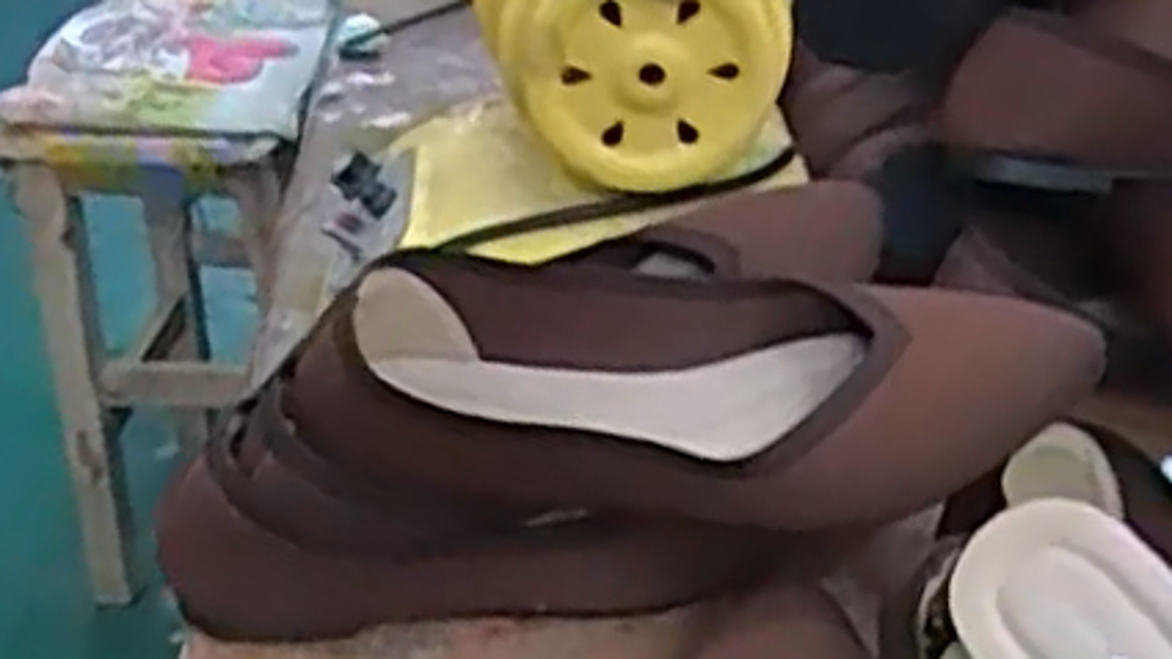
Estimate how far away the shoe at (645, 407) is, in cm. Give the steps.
Edges: (309, 342), (1061, 417)
Real size across the view: about 23.4 cm
Size in pixels = sqrt((1061 - 309)^2 + (417 - 342)^2) = 756 px
Focal length: about 1620 px
Depth = focal length * real size / size in pixels = 1620 * 23.4 / 756 = 50.1 cm
